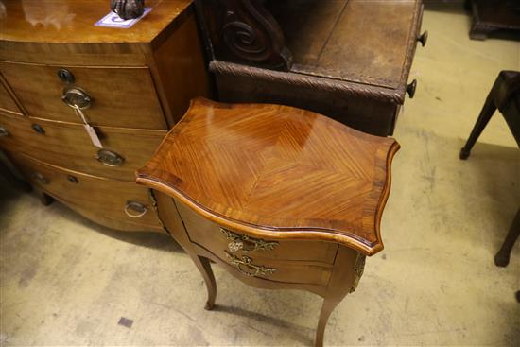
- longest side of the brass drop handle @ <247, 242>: 113 mm
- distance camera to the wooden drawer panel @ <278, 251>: 782 mm
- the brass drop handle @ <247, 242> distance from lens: 770 mm
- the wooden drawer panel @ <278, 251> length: 305 mm
